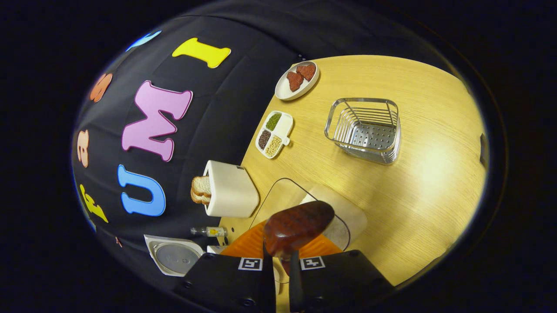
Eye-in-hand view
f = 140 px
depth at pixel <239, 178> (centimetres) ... 45
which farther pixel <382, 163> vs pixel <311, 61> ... pixel <311, 61>
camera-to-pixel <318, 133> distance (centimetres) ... 31
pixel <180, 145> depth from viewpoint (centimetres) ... 51
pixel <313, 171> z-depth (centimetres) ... 30
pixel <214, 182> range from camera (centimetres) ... 36
